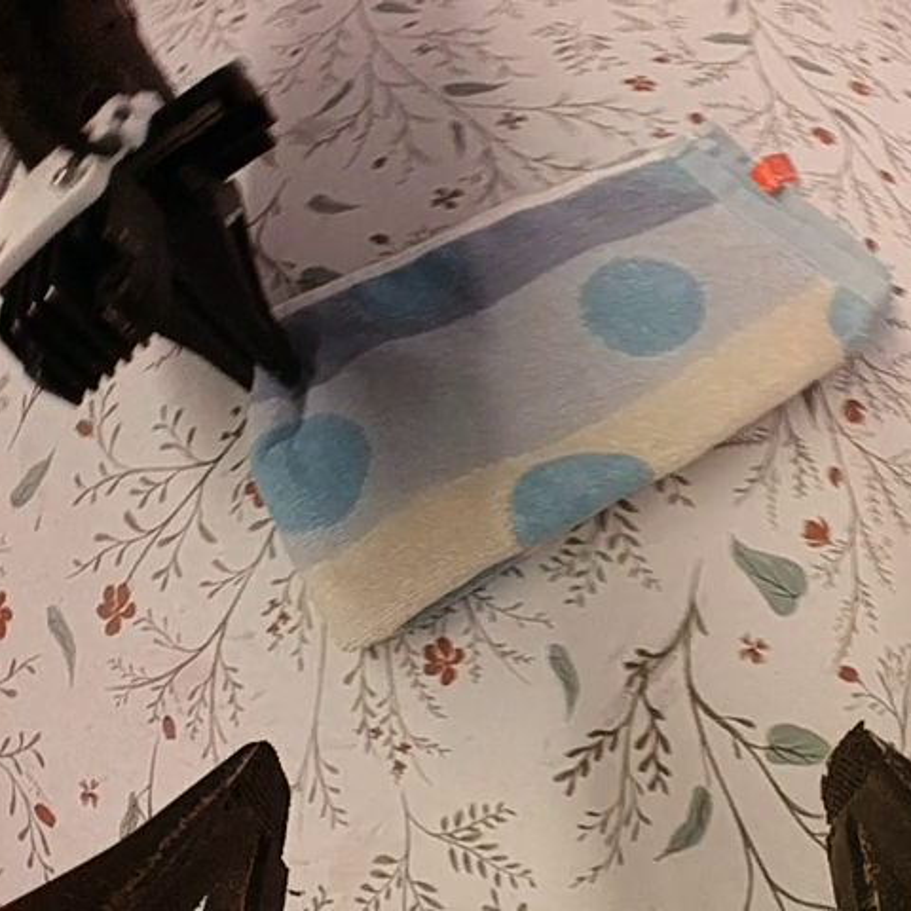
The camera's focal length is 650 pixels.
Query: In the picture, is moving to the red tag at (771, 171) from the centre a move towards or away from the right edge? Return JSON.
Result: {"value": "towards"}
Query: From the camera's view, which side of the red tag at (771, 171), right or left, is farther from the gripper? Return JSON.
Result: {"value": "right"}
